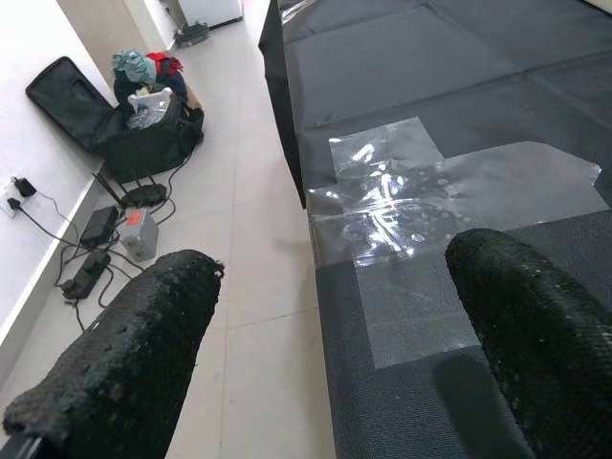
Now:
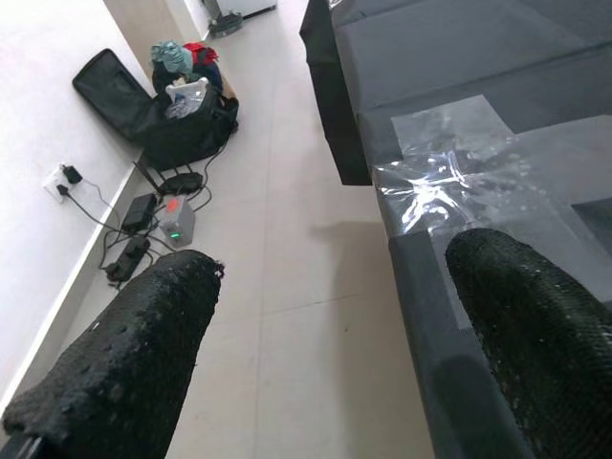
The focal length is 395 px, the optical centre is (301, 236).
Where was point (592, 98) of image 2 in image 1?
[518, 124]
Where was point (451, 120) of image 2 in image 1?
[386, 142]
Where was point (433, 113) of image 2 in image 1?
[369, 135]
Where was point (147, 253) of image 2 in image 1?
[107, 269]
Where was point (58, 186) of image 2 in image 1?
[9, 200]
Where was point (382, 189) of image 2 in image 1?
[314, 215]
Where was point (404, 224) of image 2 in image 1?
[333, 252]
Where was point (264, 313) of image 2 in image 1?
[228, 328]
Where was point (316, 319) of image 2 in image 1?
[282, 333]
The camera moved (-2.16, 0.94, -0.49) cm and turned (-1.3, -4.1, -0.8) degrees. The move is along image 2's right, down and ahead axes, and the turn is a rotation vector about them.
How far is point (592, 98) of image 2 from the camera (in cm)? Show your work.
Same point in image 1: (518, 124)
Lens distortion: too large to triangulate
Estimated depth ≈ 20.4 cm
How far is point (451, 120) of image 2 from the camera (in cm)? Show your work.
Same point in image 1: (386, 142)
Lens distortion: small
Corrected for the turn = (386, 142) rotated by (1.3, 4.1, 0.8) degrees = (418, 132)
Disparity in x = 418 − 451 = -33 px
Pixels from centre = 418 − 301 = 117 px
Depth = (focal length × move right − pixels from centre × move ahead) ÷ disparity = (395 × (-2.16) − 117 × (-0.49)) ÷ (-33) = (-853.2 − (-57.33)) ÷ (-33) = -795.87 ÷ (-33) = 24.1 cm
